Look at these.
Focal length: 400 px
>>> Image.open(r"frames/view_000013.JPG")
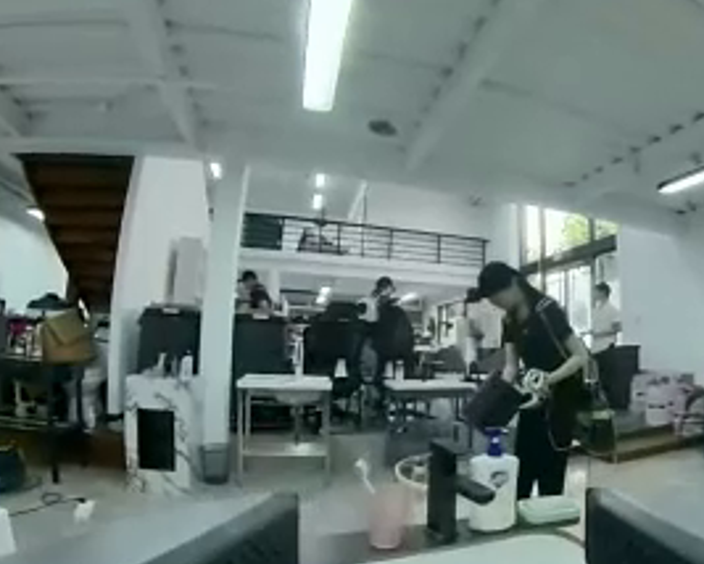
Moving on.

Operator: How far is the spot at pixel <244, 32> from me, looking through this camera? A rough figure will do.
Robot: 2.5 metres.
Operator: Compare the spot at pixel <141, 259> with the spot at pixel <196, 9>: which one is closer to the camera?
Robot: The spot at pixel <196, 9>.
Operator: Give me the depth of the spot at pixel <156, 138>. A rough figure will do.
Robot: 3.6 metres.
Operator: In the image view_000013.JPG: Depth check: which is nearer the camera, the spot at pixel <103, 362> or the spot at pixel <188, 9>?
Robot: The spot at pixel <188, 9>.
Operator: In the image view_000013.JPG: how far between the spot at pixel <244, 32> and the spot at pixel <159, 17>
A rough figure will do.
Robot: 0.5 metres.
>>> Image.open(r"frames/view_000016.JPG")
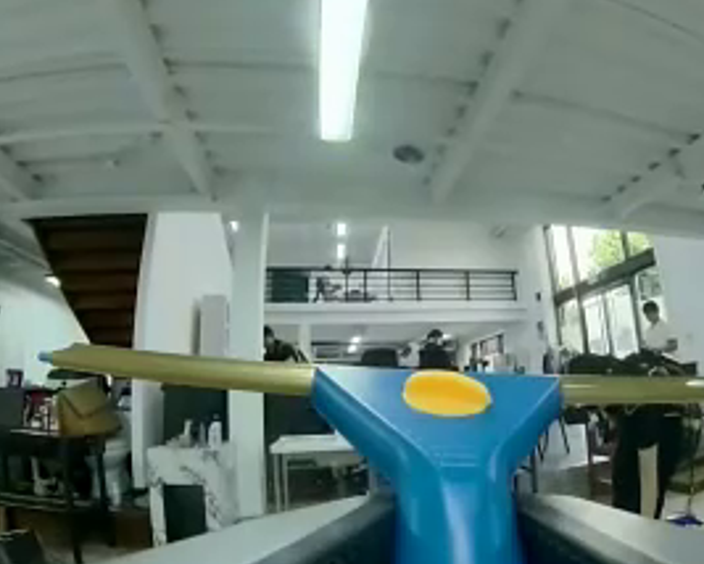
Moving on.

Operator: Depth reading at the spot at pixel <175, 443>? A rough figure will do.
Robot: 2.7 metres.
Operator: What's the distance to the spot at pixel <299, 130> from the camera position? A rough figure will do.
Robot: 3.0 metres.
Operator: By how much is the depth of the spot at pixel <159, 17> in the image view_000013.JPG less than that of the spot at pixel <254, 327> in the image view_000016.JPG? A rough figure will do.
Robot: 1.0 metres.
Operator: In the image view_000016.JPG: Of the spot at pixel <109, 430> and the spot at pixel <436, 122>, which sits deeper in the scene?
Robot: The spot at pixel <109, 430>.
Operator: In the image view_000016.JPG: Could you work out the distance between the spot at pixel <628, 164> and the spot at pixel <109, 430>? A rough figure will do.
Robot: 5.3 metres.
